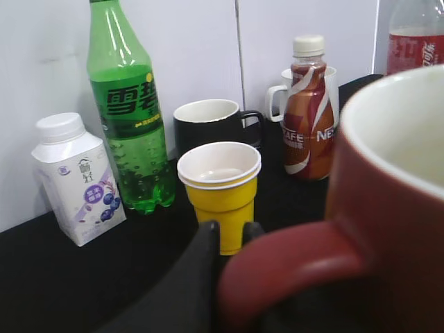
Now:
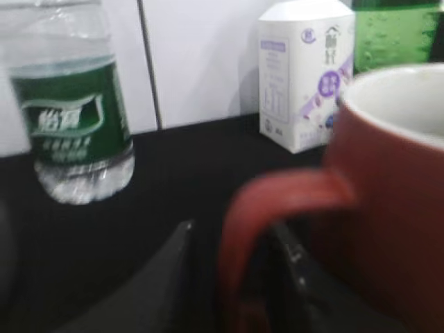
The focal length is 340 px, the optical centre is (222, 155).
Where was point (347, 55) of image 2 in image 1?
[103, 171]
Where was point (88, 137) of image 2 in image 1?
out of view
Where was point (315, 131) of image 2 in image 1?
[93, 227]
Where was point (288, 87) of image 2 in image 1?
[61, 204]
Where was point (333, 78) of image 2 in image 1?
[96, 189]
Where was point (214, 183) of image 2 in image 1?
[7, 295]
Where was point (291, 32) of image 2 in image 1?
[50, 170]
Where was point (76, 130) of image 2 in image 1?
out of view
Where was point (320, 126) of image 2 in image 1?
[96, 222]
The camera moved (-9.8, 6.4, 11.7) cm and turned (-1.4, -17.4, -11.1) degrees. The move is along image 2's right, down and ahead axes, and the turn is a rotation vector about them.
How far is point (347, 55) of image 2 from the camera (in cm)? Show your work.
Match in image 1: (103, 171)
Lens distortion: small
Corrected for the turn = (103, 171) rotated by (1.4, 17.4, 11.1) degrees = (210, 150)
Shift in x = 210 - 347 = -137 px
Pixels from centre = 210 - 222 = -12 px
Depth = (focal length * move right - pixels from centre * move ahead) / shift = (340 * (-9.8) - (-12) * 11.7) / (-137) = (-3332 - (-140.4)) / (-137) = -3191.6 / (-137) = 23.3 cm
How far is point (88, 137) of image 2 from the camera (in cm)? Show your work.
Match in image 1: out of view, so can't triangulate
Depth by eye ~ 19.1 cm
